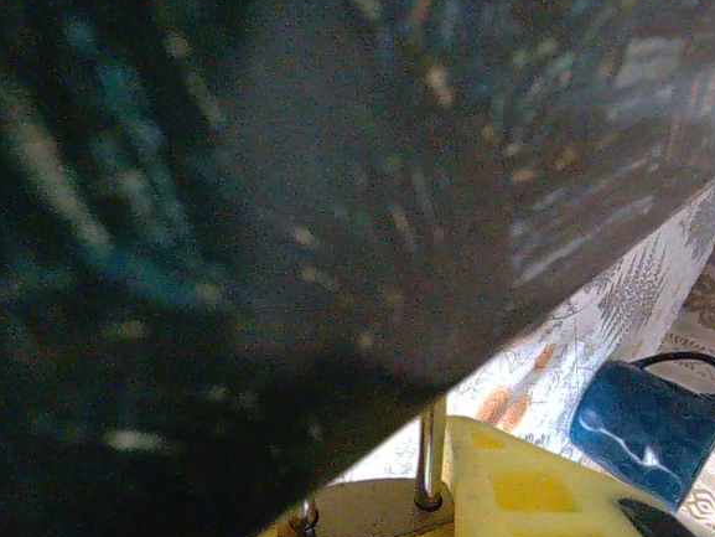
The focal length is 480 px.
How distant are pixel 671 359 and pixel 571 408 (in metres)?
0.10

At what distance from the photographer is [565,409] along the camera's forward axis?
0.37 meters

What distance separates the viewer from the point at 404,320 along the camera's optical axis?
0.05m

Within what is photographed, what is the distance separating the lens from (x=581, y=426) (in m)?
0.38

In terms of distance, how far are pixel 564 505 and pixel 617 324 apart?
0.36 meters

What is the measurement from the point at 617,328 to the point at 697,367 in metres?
0.26

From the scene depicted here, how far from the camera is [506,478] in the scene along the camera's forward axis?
71mm

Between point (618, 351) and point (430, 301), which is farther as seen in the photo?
point (618, 351)

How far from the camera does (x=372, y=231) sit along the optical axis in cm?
4.6

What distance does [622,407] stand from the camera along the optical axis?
36.1cm

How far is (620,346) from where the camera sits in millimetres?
409

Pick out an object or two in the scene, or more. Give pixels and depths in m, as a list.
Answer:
- shackle (429, 457): 0.080 m

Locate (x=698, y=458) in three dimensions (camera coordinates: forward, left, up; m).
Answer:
(0.322, -0.229, -0.128)

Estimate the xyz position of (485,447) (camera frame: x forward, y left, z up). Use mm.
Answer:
(77, -20, -28)

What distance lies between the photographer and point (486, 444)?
7.8cm

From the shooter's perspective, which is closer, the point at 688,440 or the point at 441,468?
the point at 441,468

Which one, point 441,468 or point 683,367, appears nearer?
point 441,468

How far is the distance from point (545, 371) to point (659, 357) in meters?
0.16
